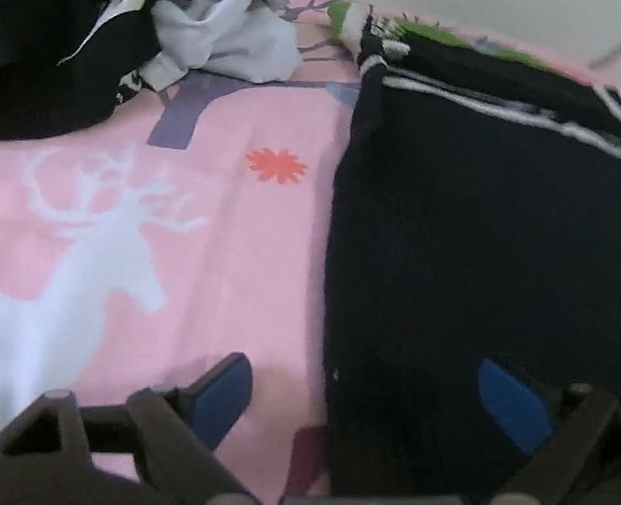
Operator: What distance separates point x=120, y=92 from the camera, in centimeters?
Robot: About 26.0 cm
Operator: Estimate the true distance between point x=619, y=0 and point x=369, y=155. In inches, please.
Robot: About 21.1 in
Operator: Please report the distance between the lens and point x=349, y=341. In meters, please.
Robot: About 0.179 m
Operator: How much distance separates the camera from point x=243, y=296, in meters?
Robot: About 0.193 m
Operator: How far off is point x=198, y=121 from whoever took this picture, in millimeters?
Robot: About 270 mm
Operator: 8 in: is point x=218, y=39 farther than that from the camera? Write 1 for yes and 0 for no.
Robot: 1
